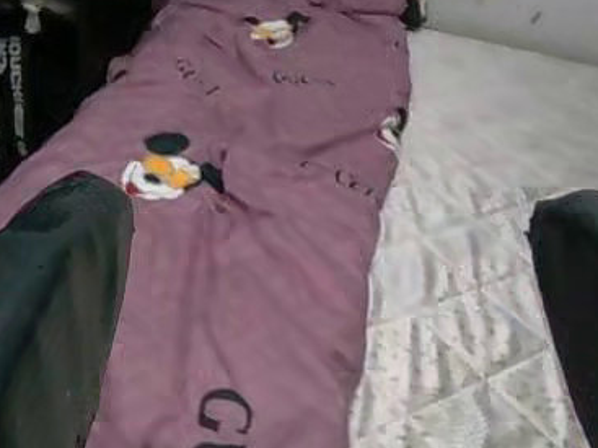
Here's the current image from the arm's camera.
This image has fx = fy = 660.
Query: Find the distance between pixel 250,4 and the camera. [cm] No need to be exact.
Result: ~118 cm
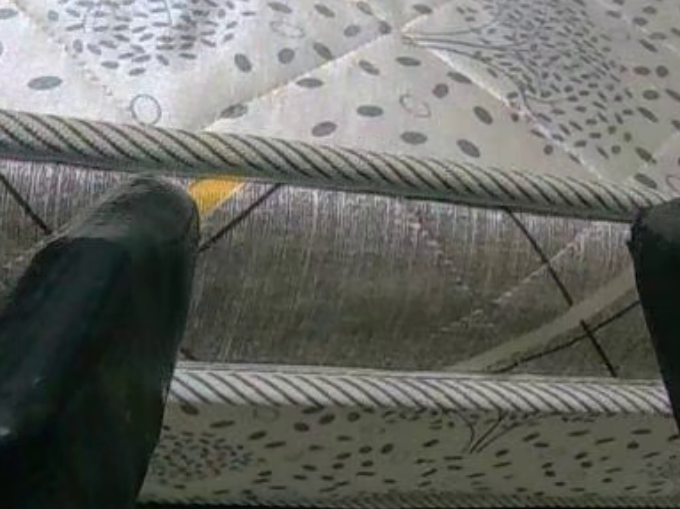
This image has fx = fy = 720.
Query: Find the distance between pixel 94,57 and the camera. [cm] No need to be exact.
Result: ~22 cm
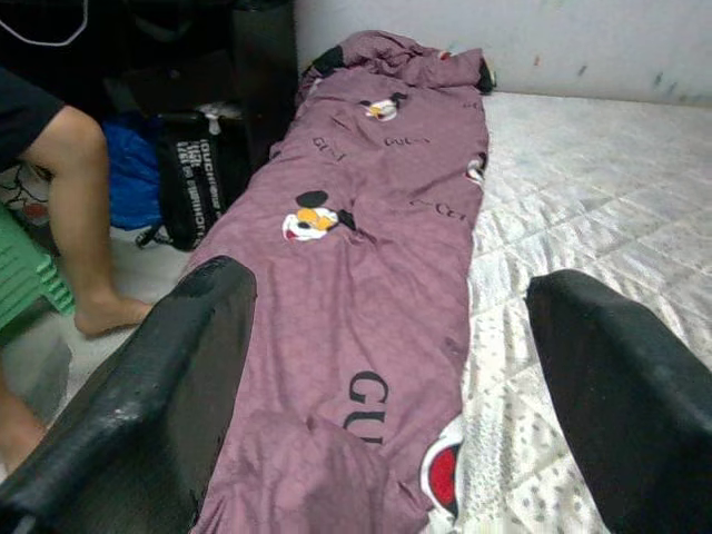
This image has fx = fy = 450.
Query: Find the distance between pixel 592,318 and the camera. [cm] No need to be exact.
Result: ~8 cm
